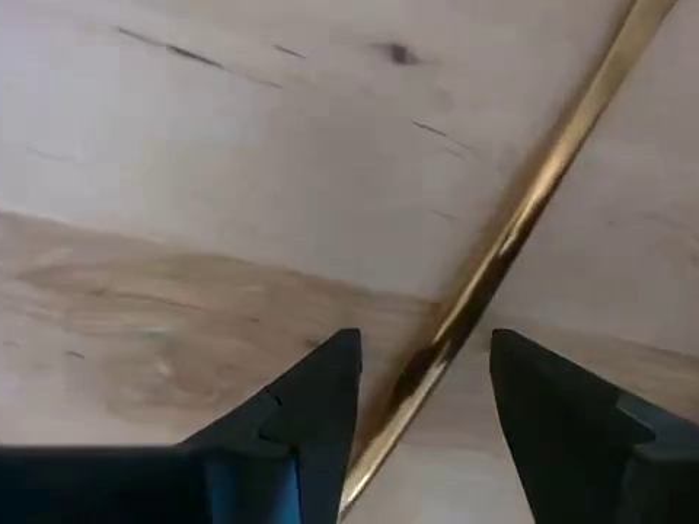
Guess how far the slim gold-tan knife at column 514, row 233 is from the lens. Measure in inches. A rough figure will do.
Somewhere near 4in.

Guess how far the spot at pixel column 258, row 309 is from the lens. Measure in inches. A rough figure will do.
Somewhere near 4in.

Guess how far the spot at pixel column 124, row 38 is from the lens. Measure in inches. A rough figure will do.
Somewhere near 4in.

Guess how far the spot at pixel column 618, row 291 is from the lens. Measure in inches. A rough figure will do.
Somewhere near 4in.

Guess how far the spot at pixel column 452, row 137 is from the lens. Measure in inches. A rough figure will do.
Somewhere near 4in.

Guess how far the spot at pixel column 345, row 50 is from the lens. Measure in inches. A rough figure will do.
Somewhere near 4in.

